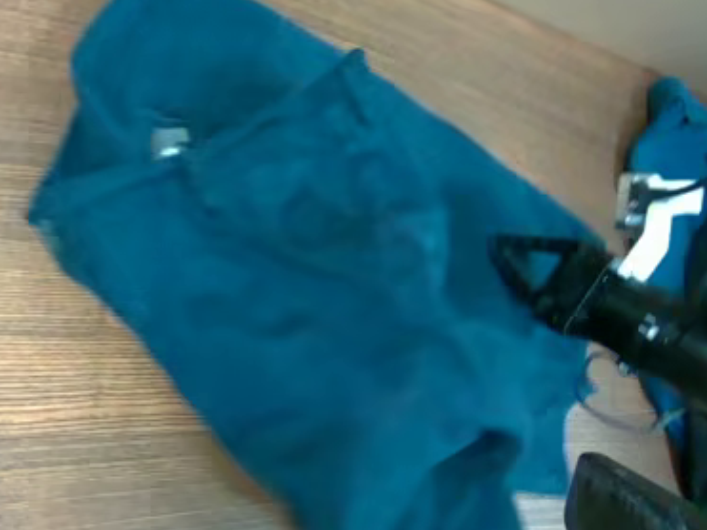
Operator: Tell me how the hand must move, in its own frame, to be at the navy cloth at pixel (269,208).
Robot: Left by 0.003 metres; down by 0.068 metres; forward by 0.296 metres.
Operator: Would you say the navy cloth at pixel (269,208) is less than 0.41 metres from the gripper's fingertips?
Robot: Yes.
